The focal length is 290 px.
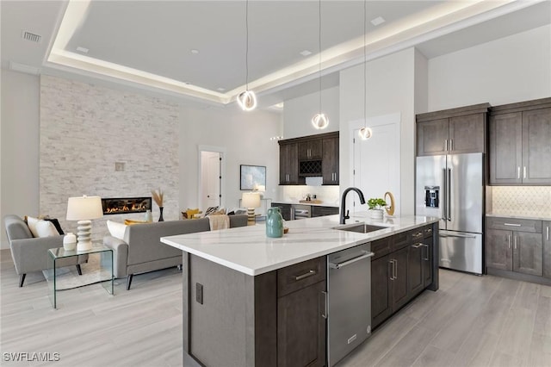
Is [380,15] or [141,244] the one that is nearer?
[141,244]

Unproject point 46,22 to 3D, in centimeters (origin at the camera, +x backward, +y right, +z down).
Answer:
(-413, -327, -229)

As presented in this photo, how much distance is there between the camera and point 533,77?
14.2ft

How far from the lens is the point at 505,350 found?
2.37 metres

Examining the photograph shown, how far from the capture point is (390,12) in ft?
14.1

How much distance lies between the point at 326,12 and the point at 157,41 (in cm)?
300

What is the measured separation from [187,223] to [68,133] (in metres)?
4.36

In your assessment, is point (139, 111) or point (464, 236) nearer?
point (464, 236)

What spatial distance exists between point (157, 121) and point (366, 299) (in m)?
7.09

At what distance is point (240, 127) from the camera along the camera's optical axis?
9555mm

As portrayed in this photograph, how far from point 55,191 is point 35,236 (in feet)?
8.03

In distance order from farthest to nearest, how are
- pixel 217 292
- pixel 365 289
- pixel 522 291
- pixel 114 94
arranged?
pixel 114 94, pixel 522 291, pixel 365 289, pixel 217 292

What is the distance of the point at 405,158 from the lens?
16.5ft

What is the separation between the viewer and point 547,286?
12.5 ft

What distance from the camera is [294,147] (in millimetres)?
7883

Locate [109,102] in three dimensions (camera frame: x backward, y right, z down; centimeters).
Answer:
(-694, -398, -195)

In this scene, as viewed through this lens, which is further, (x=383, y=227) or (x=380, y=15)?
(x=380, y=15)

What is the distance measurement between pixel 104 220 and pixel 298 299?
6.55 metres

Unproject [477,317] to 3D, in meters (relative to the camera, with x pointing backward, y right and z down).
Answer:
(-2.93, 2.05, 1.36)

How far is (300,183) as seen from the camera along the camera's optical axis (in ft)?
25.5

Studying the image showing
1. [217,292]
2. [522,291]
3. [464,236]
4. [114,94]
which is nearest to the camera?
[217,292]

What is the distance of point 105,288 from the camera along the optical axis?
12.1ft

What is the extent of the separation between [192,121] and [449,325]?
7.73m
